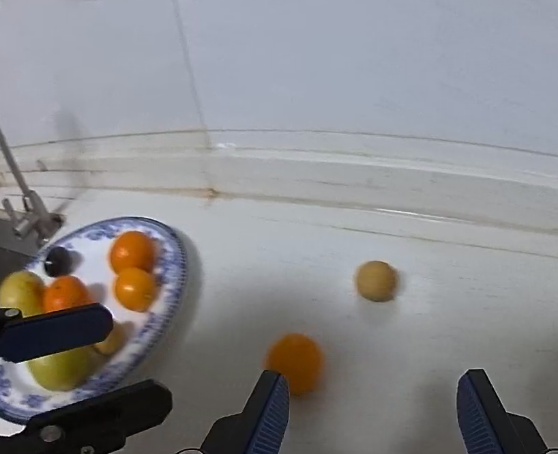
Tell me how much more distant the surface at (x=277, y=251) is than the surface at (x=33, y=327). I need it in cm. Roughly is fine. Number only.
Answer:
17
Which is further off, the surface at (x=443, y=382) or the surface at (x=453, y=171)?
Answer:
surface at (x=453, y=171)
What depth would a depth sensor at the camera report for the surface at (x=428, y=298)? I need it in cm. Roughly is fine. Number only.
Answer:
26
